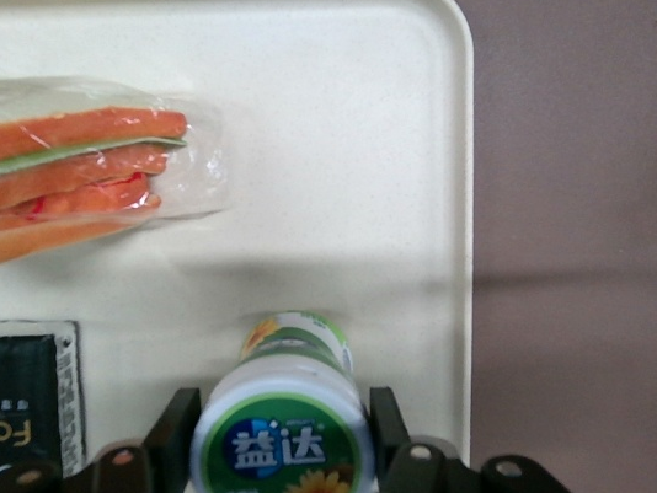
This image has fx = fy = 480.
Find the depth of the tray near <411, 132>. No need to be exact.
Roughly 21 centimetres from the viewpoint.
What's the depth of pixel <17, 58> in this frame? No need to be exact.
21 centimetres.
How far is the green gum near <282, 434> from where the picture was taken? No need to be exact.
I'd estimate 13 centimetres.
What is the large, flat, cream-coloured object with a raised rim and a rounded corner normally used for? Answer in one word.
Carrying
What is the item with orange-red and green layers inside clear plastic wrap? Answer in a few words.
a wrapped sandwich
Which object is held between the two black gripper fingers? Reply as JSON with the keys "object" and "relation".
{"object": "white and green bottle", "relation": "between the gripper fingers"}
